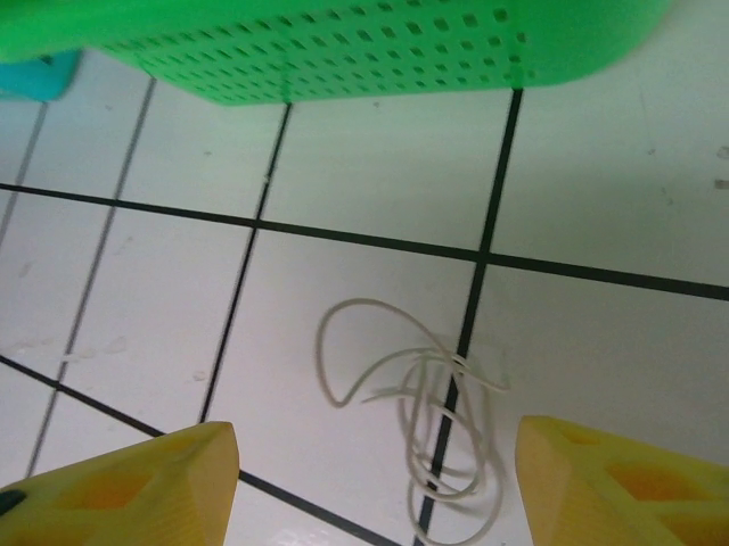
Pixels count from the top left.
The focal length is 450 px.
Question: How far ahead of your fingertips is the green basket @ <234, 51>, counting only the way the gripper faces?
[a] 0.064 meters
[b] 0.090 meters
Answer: [b]

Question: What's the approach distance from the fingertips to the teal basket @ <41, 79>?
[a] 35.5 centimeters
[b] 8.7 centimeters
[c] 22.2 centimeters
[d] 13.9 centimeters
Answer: [c]

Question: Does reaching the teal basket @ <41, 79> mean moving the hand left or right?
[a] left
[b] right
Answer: [a]

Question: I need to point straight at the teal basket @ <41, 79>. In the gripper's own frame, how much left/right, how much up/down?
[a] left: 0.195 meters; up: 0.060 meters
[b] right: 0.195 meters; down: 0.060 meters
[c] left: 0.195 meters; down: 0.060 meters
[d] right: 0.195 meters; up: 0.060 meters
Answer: [a]

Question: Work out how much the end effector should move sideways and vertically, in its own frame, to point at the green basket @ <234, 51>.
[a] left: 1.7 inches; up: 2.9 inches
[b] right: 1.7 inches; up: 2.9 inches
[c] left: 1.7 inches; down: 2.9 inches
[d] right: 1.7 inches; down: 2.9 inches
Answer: [a]

